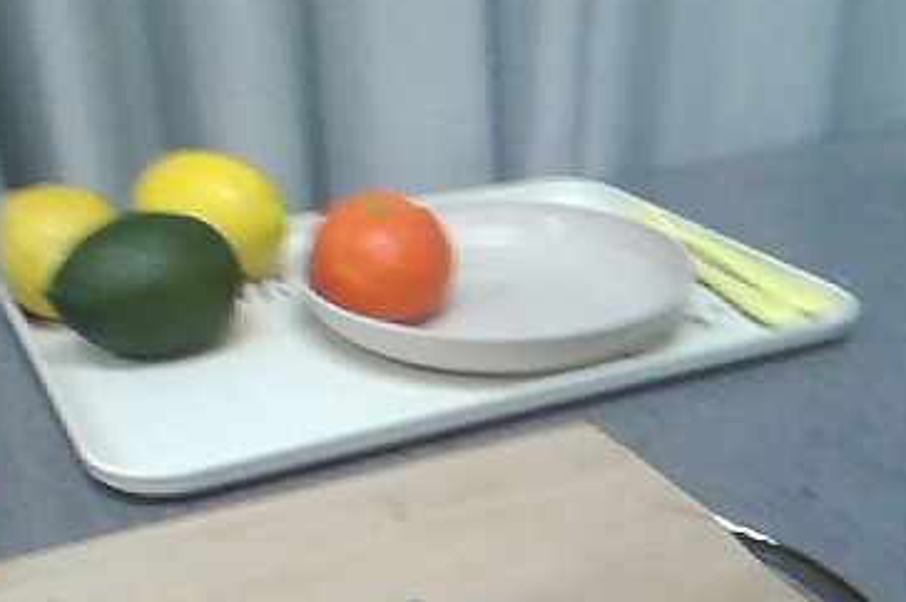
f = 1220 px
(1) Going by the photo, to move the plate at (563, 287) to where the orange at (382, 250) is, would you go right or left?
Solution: left
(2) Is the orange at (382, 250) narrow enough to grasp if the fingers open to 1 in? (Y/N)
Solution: N
